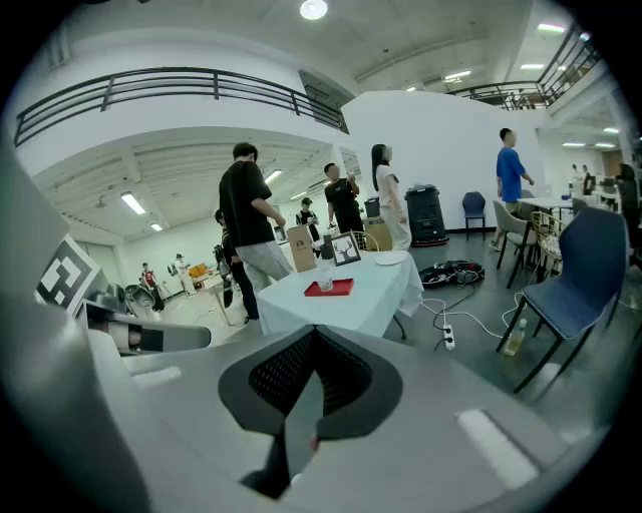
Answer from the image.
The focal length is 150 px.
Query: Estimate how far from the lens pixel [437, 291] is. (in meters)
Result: 1.245
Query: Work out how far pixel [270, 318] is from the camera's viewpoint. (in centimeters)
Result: 69.5
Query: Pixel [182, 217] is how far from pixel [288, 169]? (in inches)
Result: 145.0
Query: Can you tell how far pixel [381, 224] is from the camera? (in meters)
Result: 2.541
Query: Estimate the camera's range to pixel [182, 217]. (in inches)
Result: 148.0
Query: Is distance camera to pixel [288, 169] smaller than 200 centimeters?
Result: No
